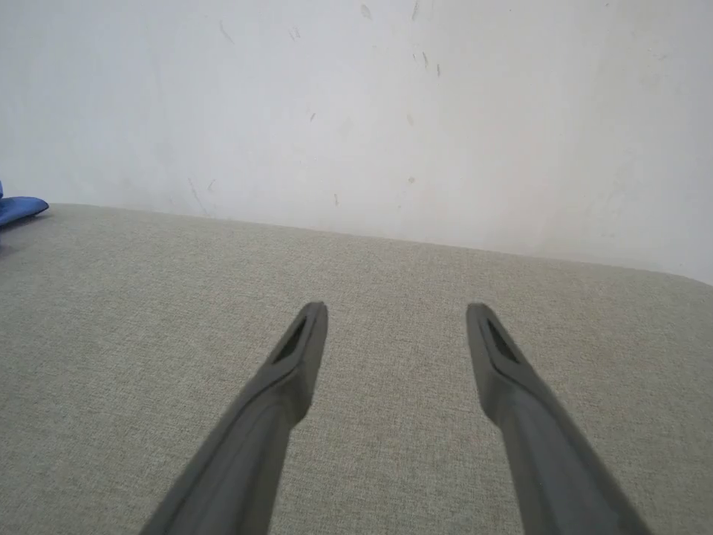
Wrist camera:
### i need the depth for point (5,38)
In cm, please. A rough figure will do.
62 cm

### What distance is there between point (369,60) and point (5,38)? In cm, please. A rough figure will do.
61 cm

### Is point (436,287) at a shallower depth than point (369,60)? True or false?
true

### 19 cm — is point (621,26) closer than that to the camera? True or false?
false

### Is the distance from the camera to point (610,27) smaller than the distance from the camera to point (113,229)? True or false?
true

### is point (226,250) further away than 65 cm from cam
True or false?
false

